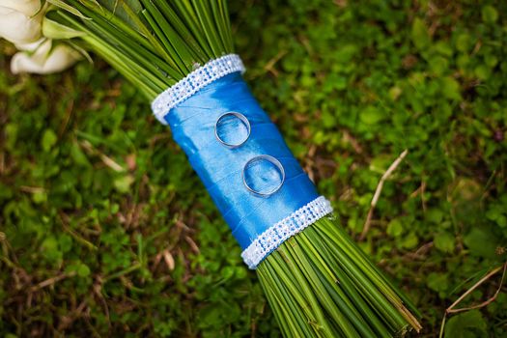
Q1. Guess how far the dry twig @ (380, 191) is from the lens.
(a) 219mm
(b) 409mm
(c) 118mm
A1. (b) 409mm

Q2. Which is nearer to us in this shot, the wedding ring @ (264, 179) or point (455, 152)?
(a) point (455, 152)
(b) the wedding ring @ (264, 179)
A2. (b) the wedding ring @ (264, 179)

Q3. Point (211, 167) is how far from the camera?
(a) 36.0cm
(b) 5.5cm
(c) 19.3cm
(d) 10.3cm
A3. (a) 36.0cm

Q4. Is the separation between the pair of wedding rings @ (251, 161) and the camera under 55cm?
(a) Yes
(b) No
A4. (a) Yes

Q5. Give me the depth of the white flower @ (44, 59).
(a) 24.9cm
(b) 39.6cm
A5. (b) 39.6cm

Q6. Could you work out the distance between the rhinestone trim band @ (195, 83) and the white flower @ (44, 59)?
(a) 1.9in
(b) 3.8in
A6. (b) 3.8in

